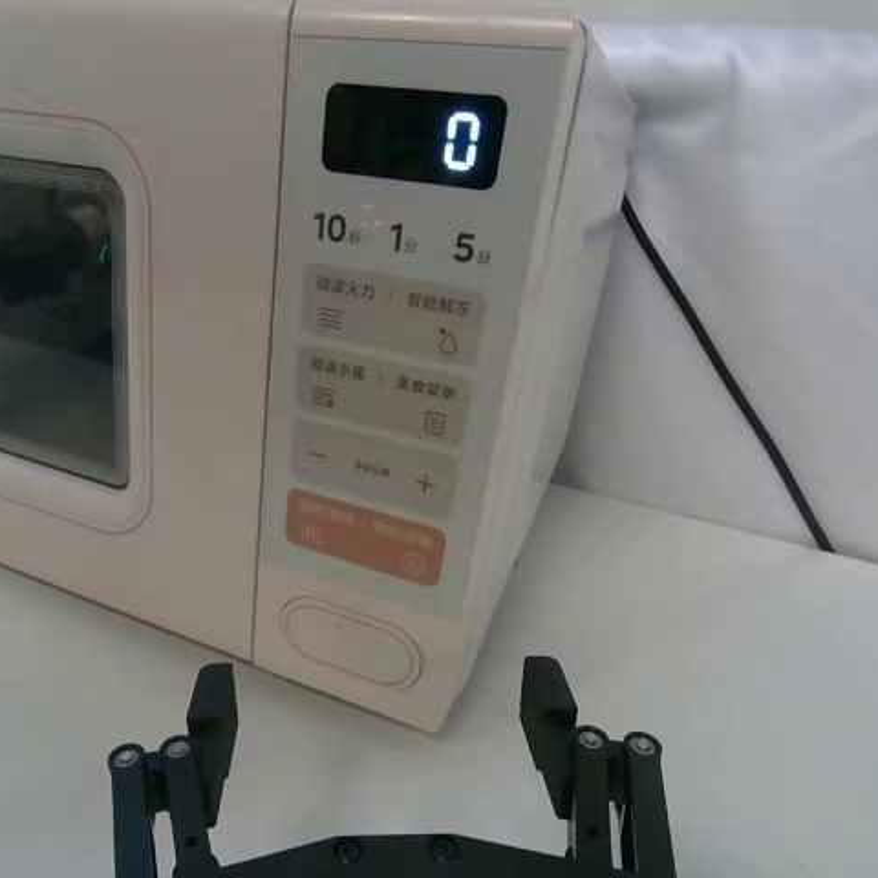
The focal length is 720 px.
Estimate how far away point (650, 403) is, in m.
0.490
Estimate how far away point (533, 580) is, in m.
0.407
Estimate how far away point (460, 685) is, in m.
0.273
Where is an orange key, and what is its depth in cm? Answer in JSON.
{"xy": [364, 535], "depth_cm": 25.0}
